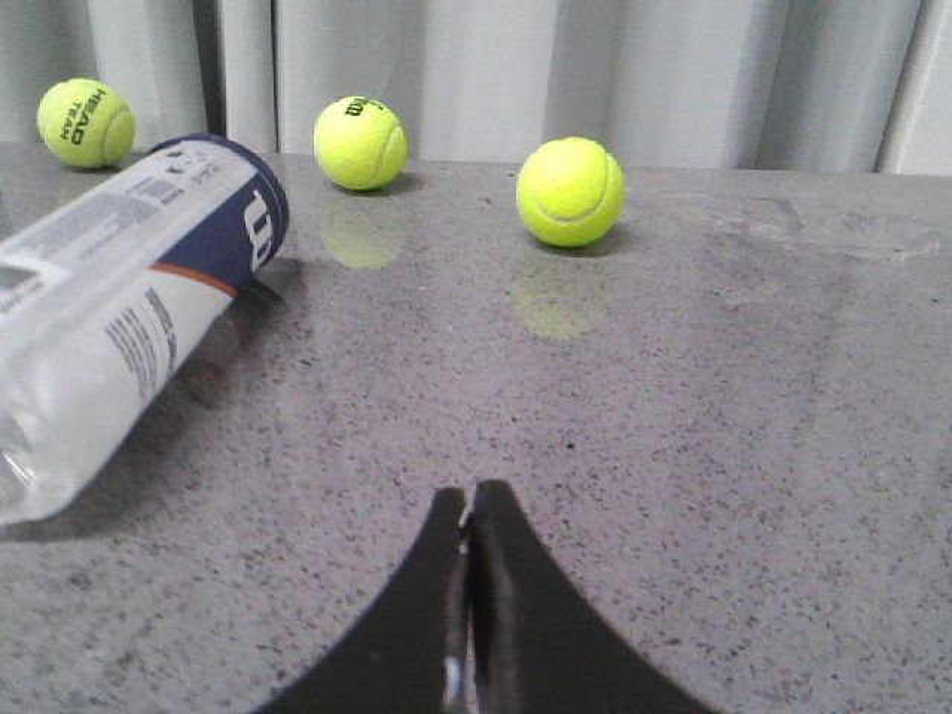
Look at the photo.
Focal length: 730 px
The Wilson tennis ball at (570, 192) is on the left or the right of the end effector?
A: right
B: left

A

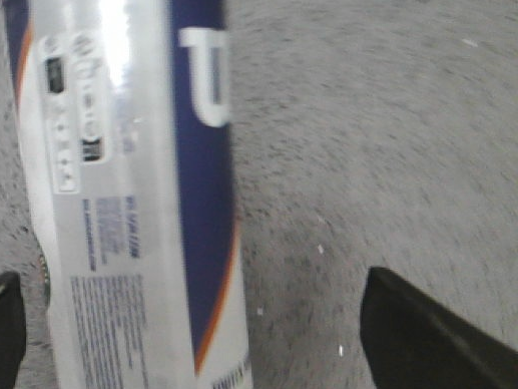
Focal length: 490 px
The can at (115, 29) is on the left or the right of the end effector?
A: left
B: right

A

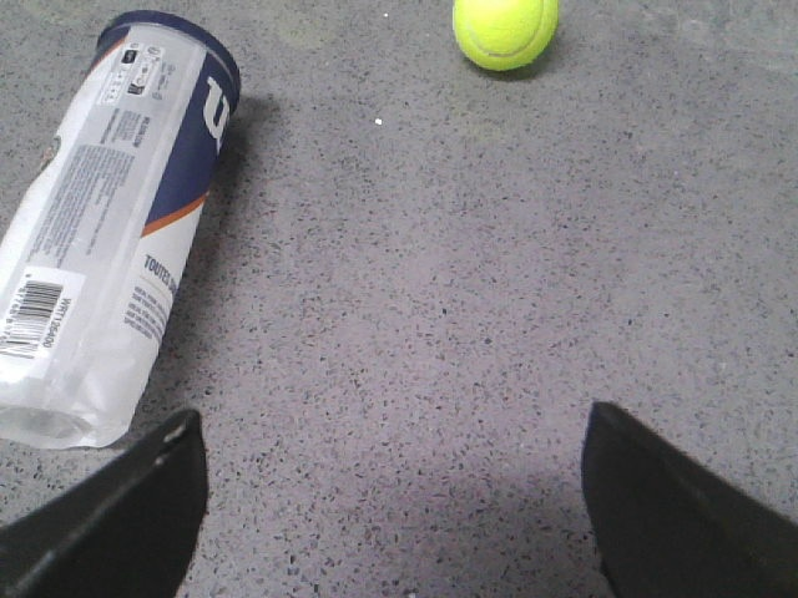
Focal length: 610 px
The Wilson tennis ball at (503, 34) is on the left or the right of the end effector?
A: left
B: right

B

